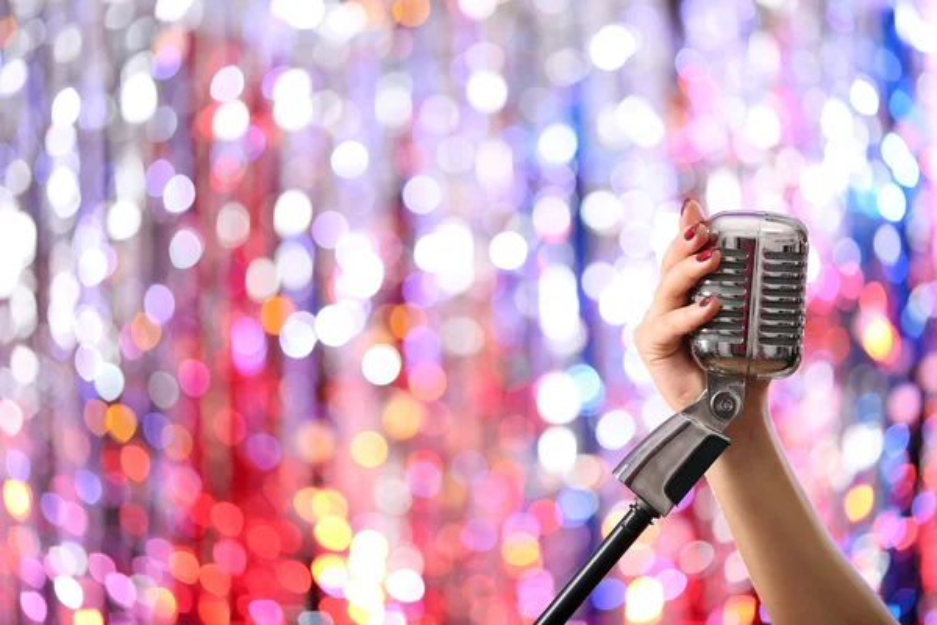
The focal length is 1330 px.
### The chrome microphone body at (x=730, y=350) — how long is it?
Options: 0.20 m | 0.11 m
0.20 m

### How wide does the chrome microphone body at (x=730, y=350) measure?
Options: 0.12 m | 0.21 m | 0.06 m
0.06 m

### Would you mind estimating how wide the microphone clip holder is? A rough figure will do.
0.04 m

